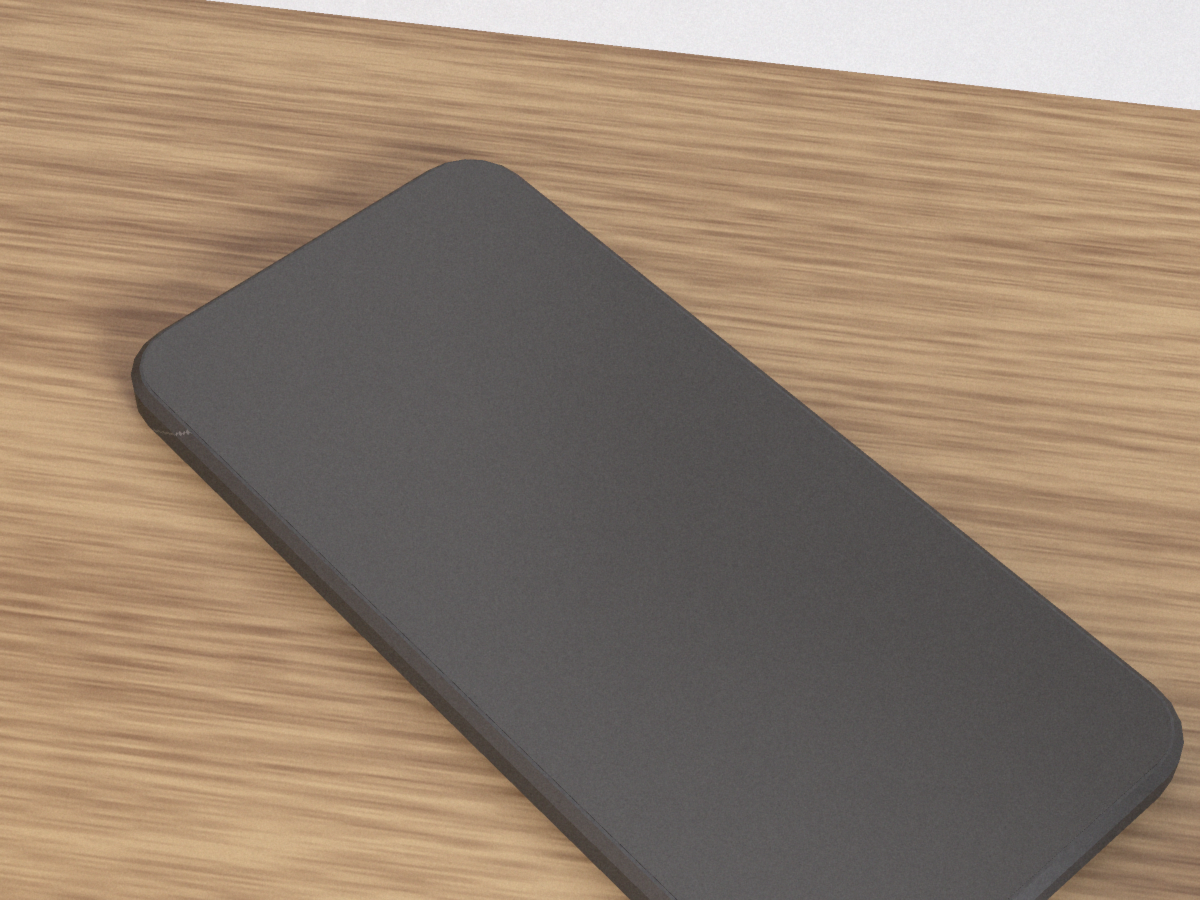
Distance from camera: which is greater, the spot at pixel [397, 545] or the spot at pixel [1154, 245]?
A. the spot at pixel [1154, 245]
B. the spot at pixel [397, 545]

A. the spot at pixel [1154, 245]

The phone near [649, 567] is how far from the spot at pixel [566, 501]?
A. 29 mm
B. 17 mm

B. 17 mm

How far is the phone near [649, 567] from where the picture was taken?
A. 338 mm
B. 678 mm

A. 338 mm

